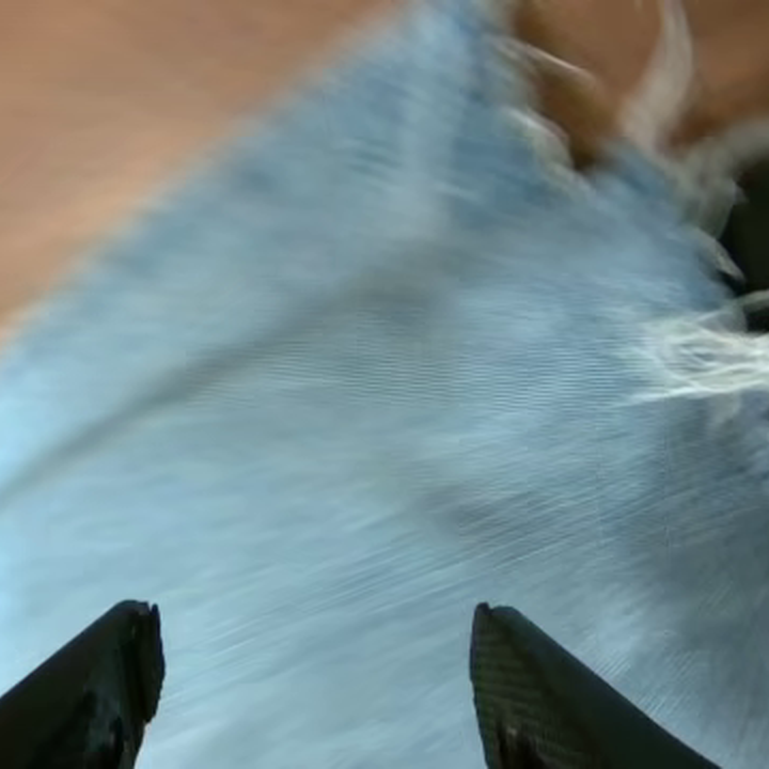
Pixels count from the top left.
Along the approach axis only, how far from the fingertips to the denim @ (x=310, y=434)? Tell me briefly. Looks like 6.6 centimetres.
